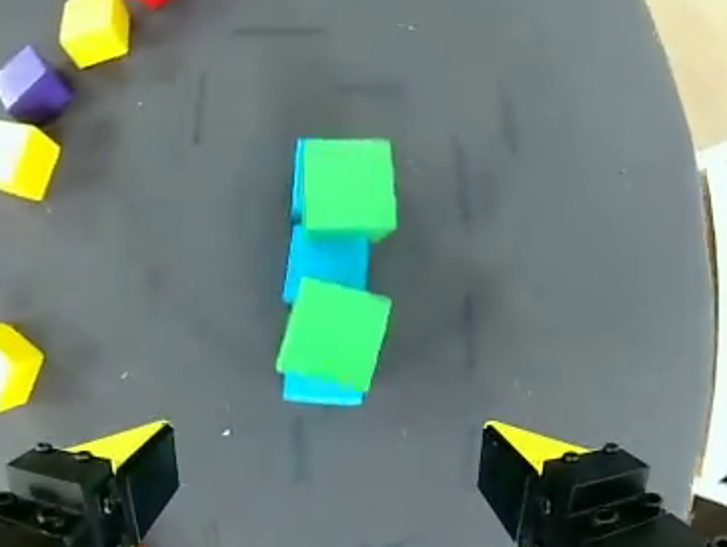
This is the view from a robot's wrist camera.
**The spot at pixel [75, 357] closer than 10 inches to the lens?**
Yes

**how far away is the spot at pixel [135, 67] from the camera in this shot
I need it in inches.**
7.2 inches

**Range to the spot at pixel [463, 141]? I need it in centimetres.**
20.8 centimetres

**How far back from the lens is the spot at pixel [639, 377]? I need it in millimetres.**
216 millimetres

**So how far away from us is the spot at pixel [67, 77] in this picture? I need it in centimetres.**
17.4 centimetres

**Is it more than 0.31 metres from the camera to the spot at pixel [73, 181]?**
No

